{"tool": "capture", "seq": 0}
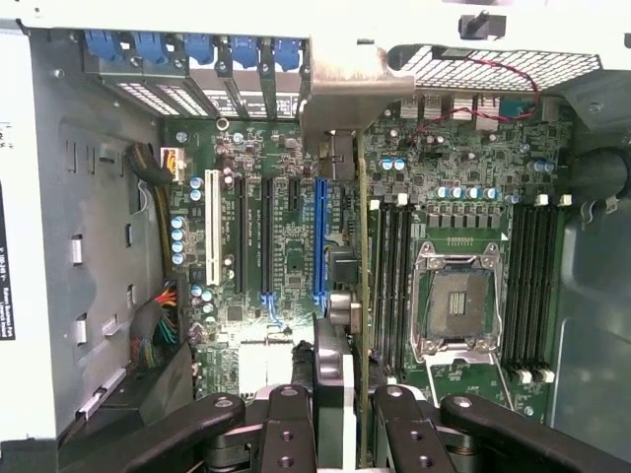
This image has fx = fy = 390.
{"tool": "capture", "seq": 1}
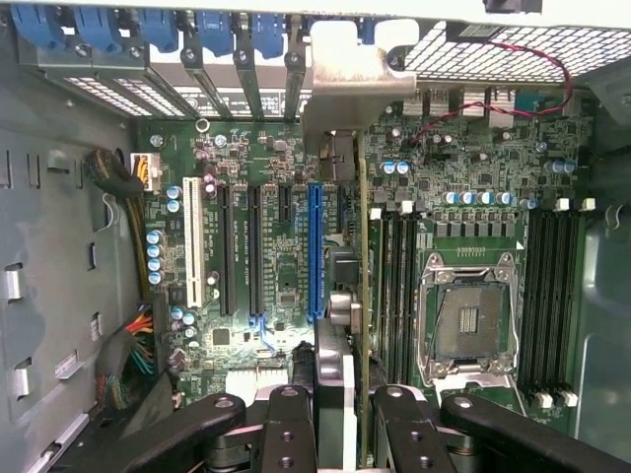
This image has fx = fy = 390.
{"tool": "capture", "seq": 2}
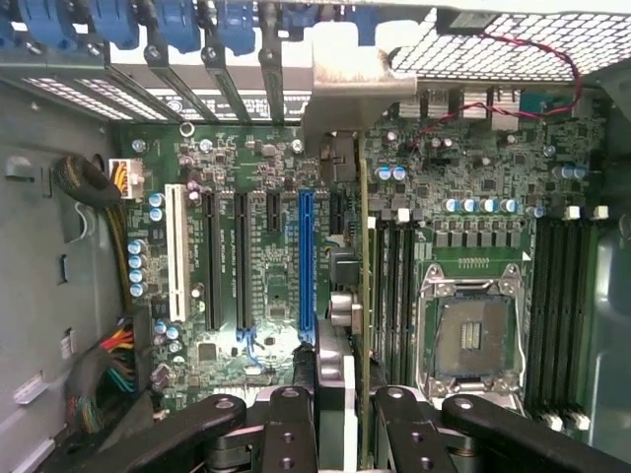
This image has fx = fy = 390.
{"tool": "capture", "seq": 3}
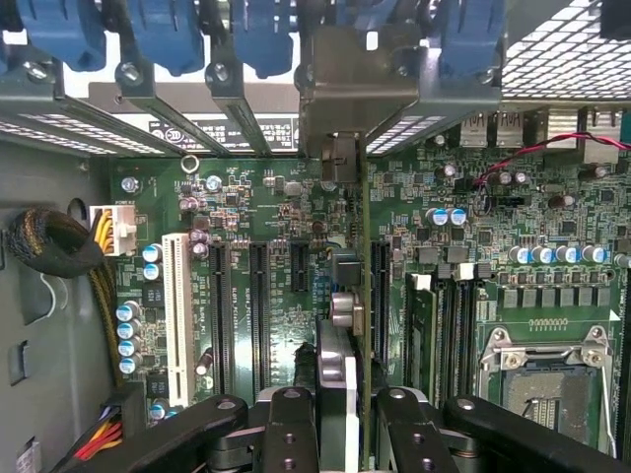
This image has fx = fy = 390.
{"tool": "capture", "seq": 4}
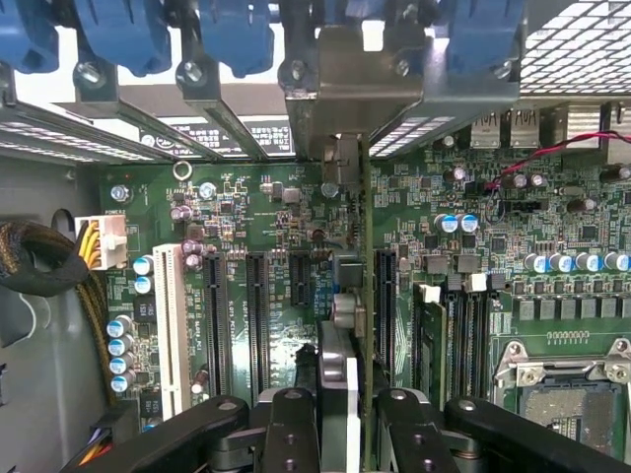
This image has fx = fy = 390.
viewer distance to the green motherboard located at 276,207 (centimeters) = 19
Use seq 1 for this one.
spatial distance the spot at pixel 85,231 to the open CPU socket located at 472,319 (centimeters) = 26
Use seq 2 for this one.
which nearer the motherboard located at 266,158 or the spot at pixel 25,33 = spot at pixel 25,33
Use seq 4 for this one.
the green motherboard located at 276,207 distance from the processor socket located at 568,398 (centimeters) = 18
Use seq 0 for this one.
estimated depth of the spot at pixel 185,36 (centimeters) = 17
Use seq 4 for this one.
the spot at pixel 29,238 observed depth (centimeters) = 14
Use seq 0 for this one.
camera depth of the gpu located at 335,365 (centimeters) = 12
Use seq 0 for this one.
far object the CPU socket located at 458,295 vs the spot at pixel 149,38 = CPU socket located at 458,295
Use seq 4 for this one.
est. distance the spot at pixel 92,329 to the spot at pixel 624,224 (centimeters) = 27
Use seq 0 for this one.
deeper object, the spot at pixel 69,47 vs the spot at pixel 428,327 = spot at pixel 428,327
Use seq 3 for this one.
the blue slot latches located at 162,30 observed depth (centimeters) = 7
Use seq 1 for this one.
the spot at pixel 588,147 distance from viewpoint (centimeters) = 28
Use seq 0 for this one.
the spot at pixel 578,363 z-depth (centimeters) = 31
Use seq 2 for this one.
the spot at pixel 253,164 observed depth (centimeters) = 25
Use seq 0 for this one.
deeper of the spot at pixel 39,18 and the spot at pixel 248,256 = spot at pixel 248,256
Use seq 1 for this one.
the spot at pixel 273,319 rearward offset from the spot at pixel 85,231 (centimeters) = 8
